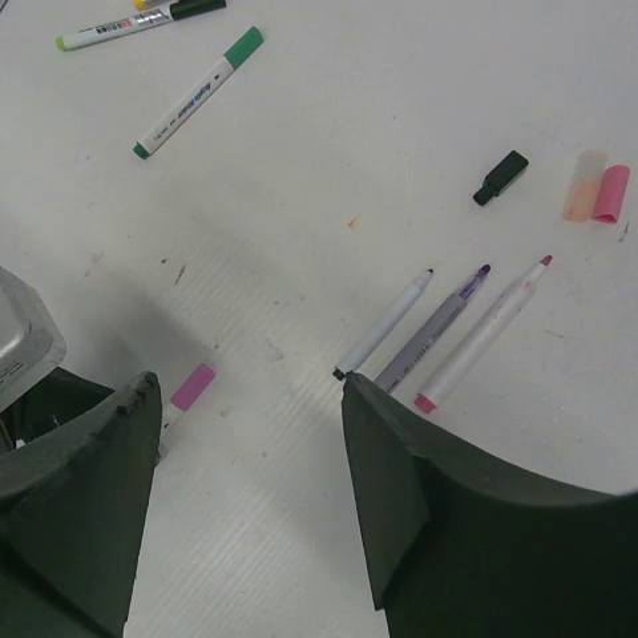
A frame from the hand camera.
The gap between the jaw tips and the pen at (412, 291) is about 19 centimetres.
From the fingertips, the distance to the pink cap at (614, 185) comes to 26 centimetres.
